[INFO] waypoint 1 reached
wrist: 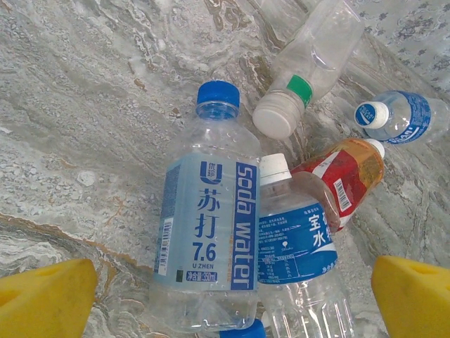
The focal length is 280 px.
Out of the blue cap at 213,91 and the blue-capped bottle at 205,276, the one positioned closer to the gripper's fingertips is the blue-capped bottle.
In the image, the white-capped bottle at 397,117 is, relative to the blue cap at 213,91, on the right.
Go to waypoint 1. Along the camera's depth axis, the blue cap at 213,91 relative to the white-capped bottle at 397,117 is closer.
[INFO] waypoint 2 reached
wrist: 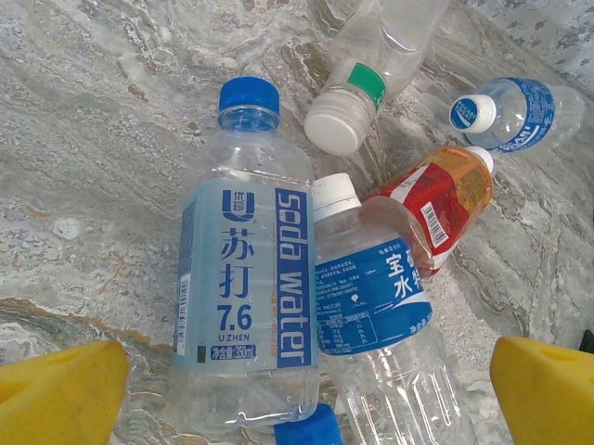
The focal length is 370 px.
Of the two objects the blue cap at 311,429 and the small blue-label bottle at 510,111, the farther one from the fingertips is the small blue-label bottle.
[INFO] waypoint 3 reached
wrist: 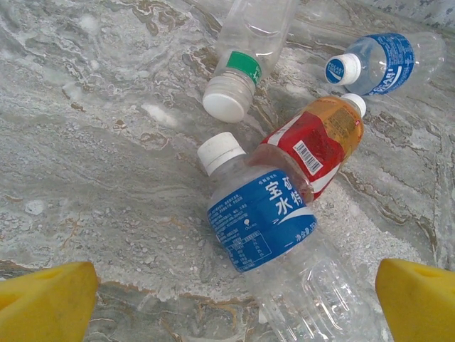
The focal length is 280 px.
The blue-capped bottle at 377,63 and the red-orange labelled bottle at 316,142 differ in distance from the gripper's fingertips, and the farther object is the blue-capped bottle.
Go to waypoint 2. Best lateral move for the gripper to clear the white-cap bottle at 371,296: left.
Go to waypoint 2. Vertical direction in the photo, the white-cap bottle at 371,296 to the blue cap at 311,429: down.
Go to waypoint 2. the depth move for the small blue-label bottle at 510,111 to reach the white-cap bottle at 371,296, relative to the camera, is closer
